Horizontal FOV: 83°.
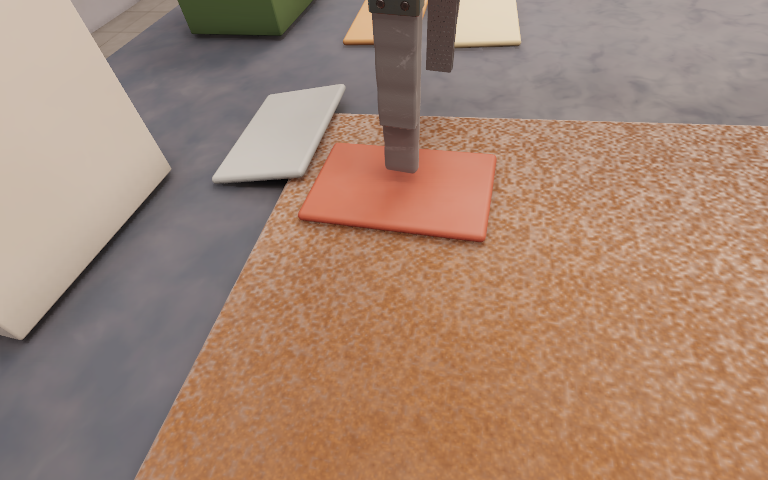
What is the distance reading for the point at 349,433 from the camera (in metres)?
0.23

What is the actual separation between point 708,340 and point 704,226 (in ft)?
0.29

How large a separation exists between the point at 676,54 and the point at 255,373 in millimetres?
510

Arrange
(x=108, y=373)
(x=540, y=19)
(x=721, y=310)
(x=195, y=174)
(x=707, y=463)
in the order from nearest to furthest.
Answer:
(x=707, y=463) → (x=721, y=310) → (x=108, y=373) → (x=195, y=174) → (x=540, y=19)

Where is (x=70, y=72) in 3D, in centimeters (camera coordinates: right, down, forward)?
(-21.6, -11.5, 29.9)

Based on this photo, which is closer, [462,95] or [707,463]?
[707,463]

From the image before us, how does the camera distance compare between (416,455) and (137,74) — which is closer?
(416,455)

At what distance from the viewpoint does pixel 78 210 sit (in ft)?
1.04

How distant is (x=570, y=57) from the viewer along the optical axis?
0.47m

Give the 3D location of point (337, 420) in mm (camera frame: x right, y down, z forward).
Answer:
(-25, 96, 230)

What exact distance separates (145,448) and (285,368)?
0.09 meters

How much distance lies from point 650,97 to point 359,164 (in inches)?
11.26

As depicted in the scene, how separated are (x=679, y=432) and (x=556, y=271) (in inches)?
4.12

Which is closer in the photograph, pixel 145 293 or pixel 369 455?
pixel 369 455

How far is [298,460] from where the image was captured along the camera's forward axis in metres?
0.22

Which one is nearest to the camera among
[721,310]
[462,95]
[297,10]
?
[721,310]

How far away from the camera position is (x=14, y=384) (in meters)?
0.28

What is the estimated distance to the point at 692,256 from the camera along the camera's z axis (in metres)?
0.28

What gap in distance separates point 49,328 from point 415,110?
0.29 m

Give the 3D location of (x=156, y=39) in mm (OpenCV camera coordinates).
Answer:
(-325, -286, 620)

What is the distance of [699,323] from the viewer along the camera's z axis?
0.24m

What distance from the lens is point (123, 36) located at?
8.624ft

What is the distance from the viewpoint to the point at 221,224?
355 mm
